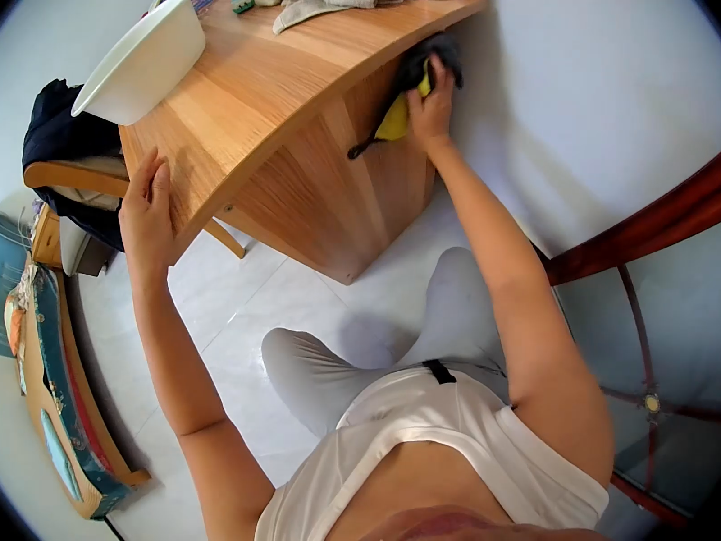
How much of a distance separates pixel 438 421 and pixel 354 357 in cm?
65.1

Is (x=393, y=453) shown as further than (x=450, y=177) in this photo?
No

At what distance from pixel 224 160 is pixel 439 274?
53.5 centimetres

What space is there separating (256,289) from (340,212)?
667mm

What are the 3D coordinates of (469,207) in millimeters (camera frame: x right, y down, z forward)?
(153, -88, 362)

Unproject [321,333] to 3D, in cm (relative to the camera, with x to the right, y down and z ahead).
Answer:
(-13.5, 22.1, 95.3)

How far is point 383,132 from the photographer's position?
365 millimetres

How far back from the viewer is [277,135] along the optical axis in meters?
0.252

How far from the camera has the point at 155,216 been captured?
214 mm

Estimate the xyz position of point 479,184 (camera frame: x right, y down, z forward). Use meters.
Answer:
(0.165, -0.117, 0.346)

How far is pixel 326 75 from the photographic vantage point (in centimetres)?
24.3

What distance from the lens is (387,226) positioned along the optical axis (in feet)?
2.601

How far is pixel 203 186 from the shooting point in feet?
0.803

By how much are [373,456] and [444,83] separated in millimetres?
483

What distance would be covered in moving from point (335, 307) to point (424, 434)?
719 millimetres

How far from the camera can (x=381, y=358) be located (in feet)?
2.902

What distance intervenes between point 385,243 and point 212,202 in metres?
0.708

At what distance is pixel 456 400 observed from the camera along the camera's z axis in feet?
0.977

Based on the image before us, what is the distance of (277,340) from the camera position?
2.128 feet
